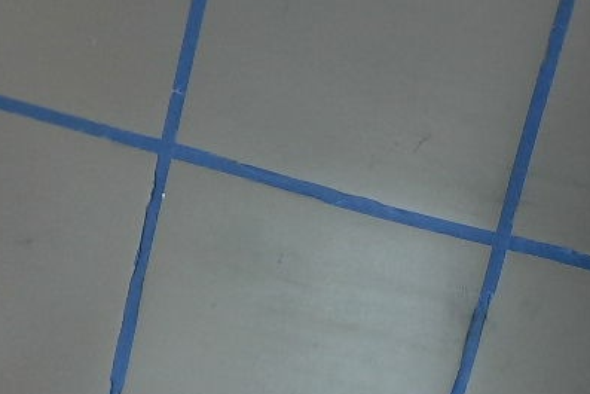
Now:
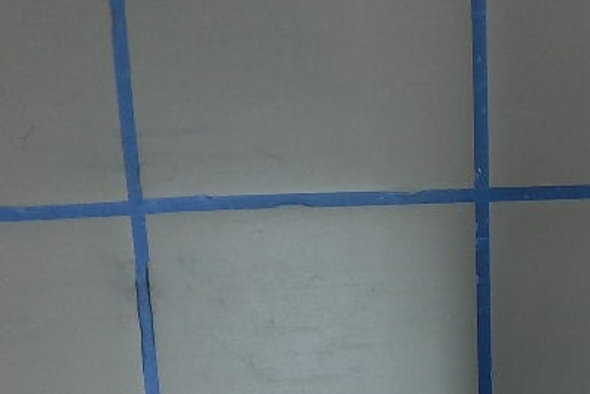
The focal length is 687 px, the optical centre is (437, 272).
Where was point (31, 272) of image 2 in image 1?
[378, 271]
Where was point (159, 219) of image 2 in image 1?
[518, 258]
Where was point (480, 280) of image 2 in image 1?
out of view
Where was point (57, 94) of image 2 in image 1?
[466, 111]
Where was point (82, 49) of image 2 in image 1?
[506, 77]
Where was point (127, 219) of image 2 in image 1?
[488, 249]
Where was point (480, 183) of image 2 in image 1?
out of view
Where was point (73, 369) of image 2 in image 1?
[383, 374]
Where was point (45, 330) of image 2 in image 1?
[370, 329]
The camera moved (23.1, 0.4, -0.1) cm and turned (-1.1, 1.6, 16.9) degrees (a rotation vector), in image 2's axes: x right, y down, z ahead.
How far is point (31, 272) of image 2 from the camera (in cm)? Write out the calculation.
Same point in image 1: (378, 271)
Lens distortion: small
Without the rotation = (378, 271) rotated by (1.1, -1.6, -16.9) degrees = (359, 278)
Parallax in x = 359 - 31 = 328 px
Pixels from centre = 359 - 437 = -78 px
Depth = (focal length · move right - pixels from centre · move ahead) / parallax = (687 · 23.1 - (-78) · (-0.1)) / 328 = (15869.7 - 7.8) / 328 = 15861.9 / 328 = 48.4 cm
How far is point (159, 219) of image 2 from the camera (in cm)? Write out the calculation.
Same point in image 1: (518, 258)
Lens distortion: small
Without the rotation = (518, 258) rotated by (1.1, -1.6, -16.9) degrees = (489, 225)
Parallax in x = 489 - 159 = 330 px
Pixels from centre = 489 - 437 = 52 px
Depth = (focal length · move right - pixels from centre · move ahead) / parallax = (687 · 23.1 - 52 · (-0.1)) / 330 = (15869.7 - (-5.2)) / 330 = 15874.9 / 330 = 48.1 cm
